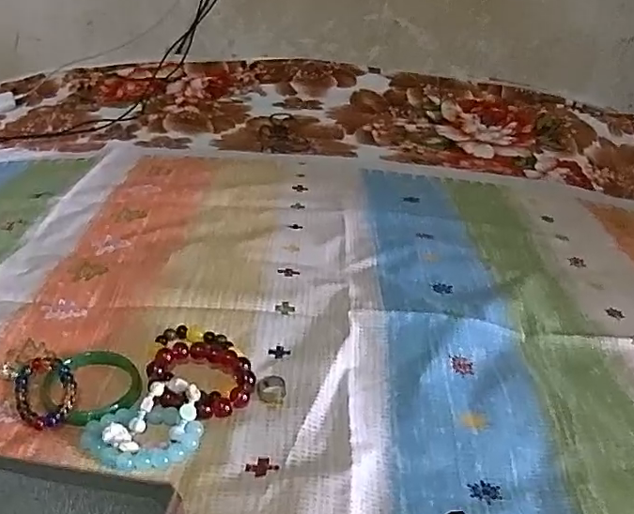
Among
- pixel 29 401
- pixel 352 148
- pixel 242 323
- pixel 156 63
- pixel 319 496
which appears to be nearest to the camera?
pixel 319 496

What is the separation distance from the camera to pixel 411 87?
41.03 inches

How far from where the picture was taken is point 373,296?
497 millimetres

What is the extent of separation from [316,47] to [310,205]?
55.9 cm

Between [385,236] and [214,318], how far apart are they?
0.236 m

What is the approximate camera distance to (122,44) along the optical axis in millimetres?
1119

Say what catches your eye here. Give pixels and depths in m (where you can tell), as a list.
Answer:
- striped cloth (443, 336): 0.445 m
- small ring (271, 392)

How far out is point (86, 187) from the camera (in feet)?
2.348

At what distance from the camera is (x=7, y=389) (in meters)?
0.362

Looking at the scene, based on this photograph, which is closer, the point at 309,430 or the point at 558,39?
the point at 309,430

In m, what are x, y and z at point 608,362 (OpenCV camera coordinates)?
(0.252, 0.076, 0.444)

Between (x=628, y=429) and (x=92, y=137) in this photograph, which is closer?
(x=628, y=429)

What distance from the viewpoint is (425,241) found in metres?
0.614

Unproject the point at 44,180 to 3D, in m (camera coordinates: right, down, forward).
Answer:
(-0.372, -0.119, 0.741)

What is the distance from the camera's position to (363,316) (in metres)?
0.466

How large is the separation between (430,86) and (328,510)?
91.2cm

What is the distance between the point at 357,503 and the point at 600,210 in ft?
2.206

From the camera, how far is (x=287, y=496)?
29.4 centimetres
